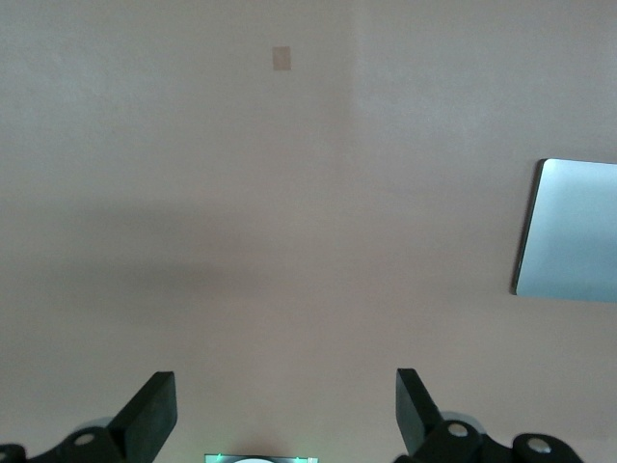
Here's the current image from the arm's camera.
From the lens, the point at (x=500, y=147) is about 20.9 in away.
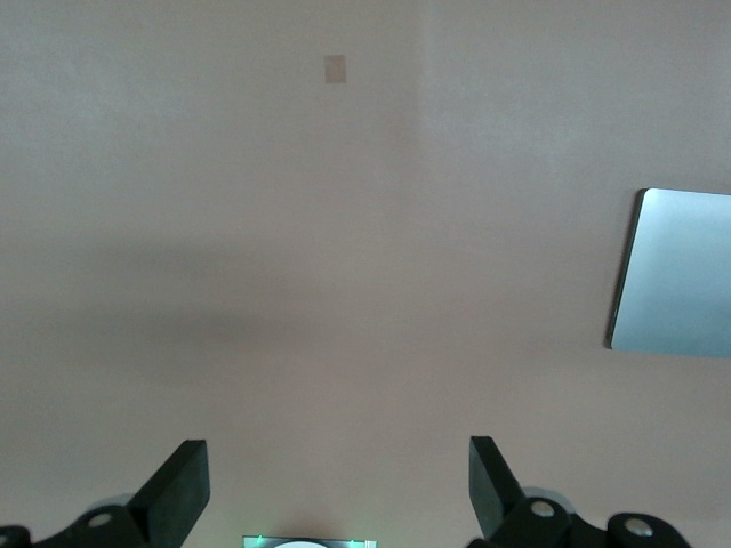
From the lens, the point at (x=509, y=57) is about 19.7 in away.
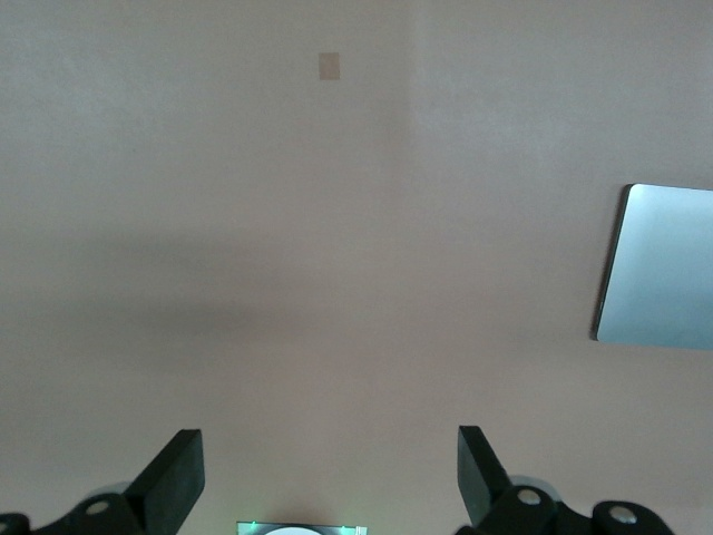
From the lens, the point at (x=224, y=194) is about 20.8 in away.
